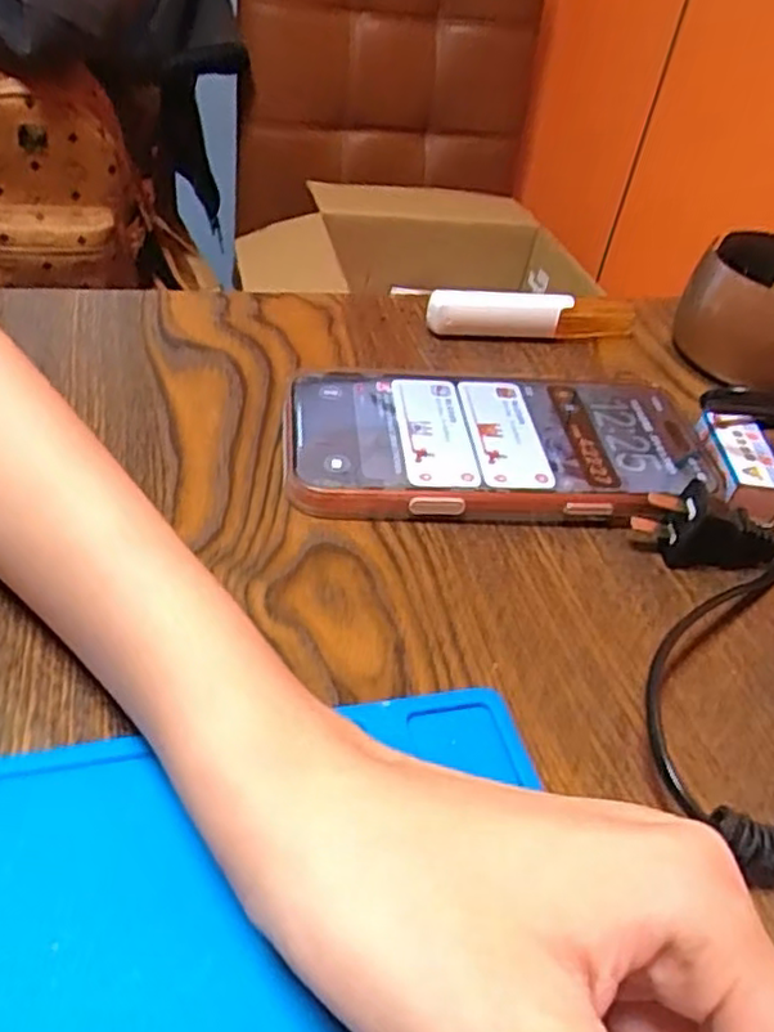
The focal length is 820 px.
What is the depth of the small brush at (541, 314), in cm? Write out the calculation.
Edge pixels: (426, 313), (633, 320)
Real size parallel to the image plane ≈ 10.0 cm
Size in the image = sqrt((633 - 426)^2 + (320 - 313)^2) = 207 px
Distance from the camera = focal length * real size / size in the image = 820 * 10.0 / 207 = 39.6 cm
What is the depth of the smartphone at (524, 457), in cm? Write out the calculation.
Edge pixels: (284, 447), (709, 457)
Real size parallel to the image plane ≈ 16.7 cm
Size in the image = sqrt((709 - 284)^2 + (457 - 447)^2) = 425 px
Distance from the camera = focal length * real size / size in the image = 820 * 16.7 / 425 = 32.2 cm
